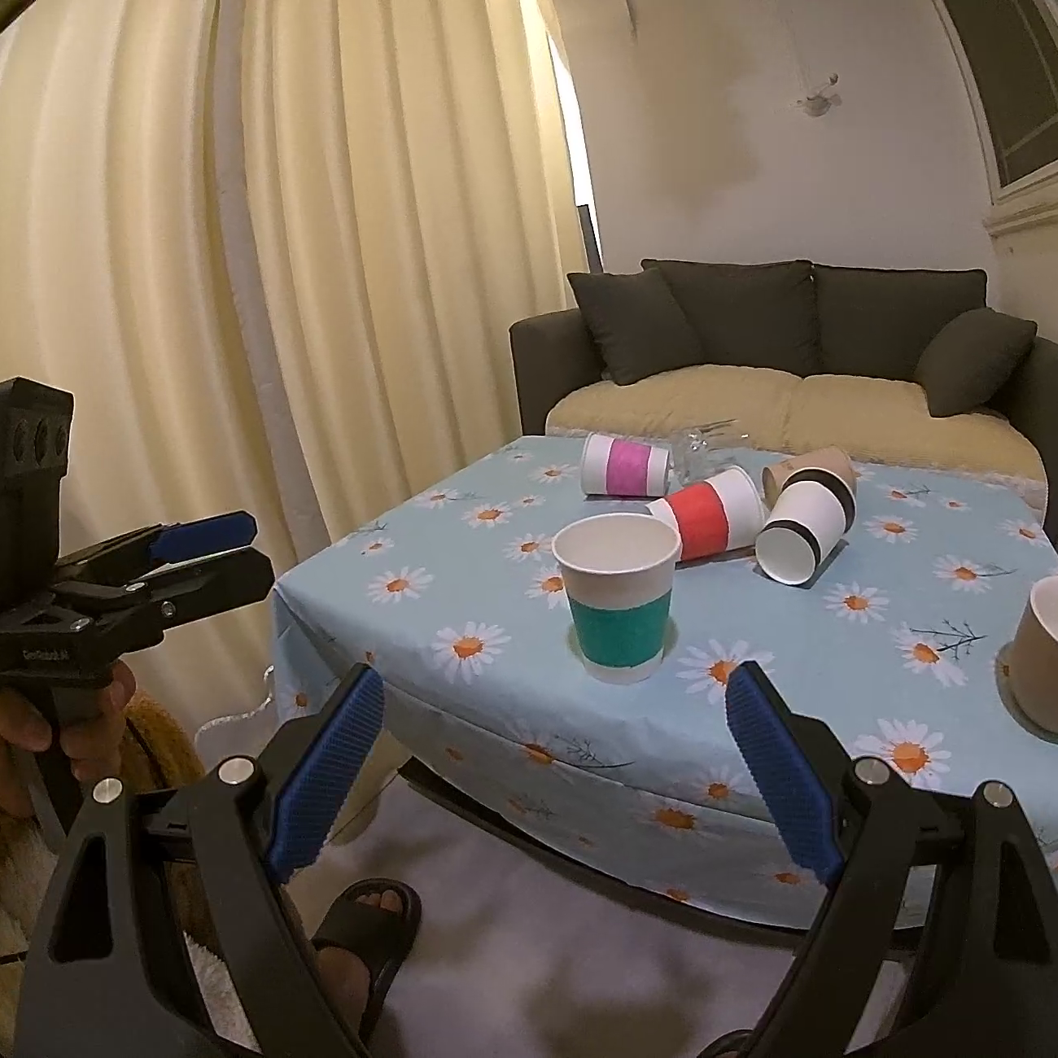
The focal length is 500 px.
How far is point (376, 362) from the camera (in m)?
1.027
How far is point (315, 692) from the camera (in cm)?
53.2
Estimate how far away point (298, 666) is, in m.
0.517
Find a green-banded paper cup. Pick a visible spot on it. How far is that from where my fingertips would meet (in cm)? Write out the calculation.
Where the fingertips would meet: at (555, 678), depth ≈ 12.9 cm
Green-banded paper cup: at (627, 626), depth ≈ 28.0 cm
Forward = object depth - fingertip depth = 28.0 - 12.9 = 15.1 cm
Right of the fingertips ≈ 4.2 cm
Down from the fingertips ≈ 1.2 cm
Total distance = √(forward² + right² + down²) = √(15.1² + 4.2² + 1.2²) = 15.7 cm
